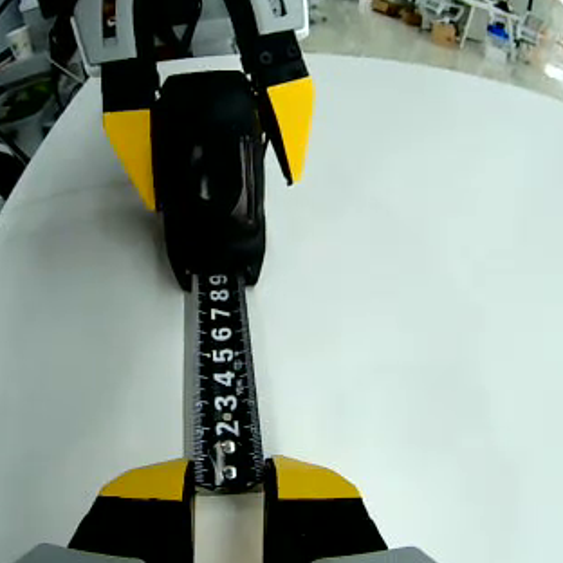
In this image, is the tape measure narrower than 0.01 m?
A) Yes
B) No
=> B
